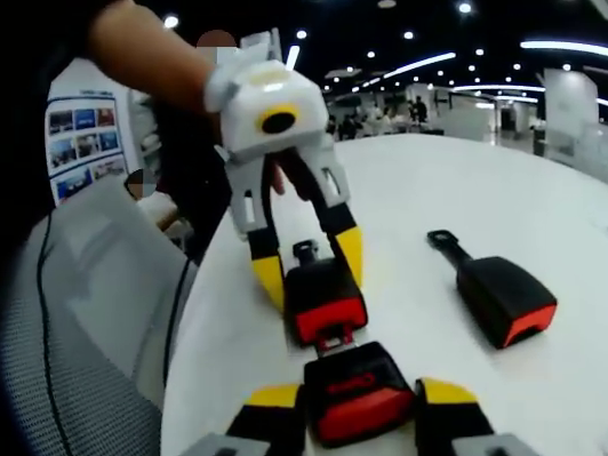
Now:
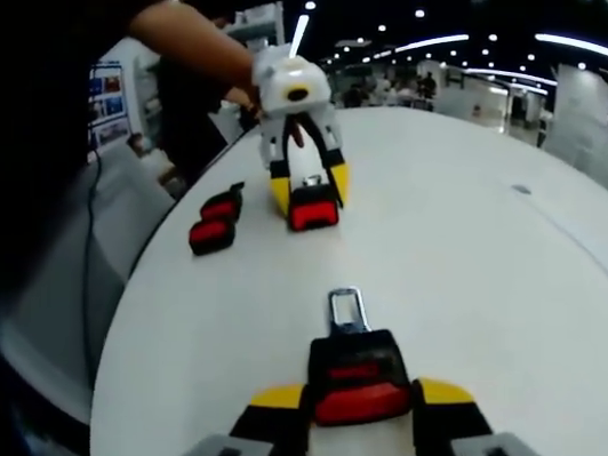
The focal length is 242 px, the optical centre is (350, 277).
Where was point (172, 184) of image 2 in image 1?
[174, 229]
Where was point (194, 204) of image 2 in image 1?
[234, 274]
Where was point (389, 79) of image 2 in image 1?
[379, 107]
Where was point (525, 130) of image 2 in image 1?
[515, 141]
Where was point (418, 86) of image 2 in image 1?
[411, 110]
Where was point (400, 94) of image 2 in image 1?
[394, 120]
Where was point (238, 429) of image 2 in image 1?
on the gripper
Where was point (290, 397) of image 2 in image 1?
on the gripper
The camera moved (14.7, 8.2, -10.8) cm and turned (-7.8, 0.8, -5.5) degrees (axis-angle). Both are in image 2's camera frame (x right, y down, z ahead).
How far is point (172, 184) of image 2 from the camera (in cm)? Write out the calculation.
Match in image 1: (174, 229)
Lens distortion: too large to triangulate
Depth by eye ≈ 135.0 cm
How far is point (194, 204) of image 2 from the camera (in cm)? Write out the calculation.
Match in image 1: (234, 274)
Lens distortion: too large to triangulate
Depth by eye ≈ 35.7 cm
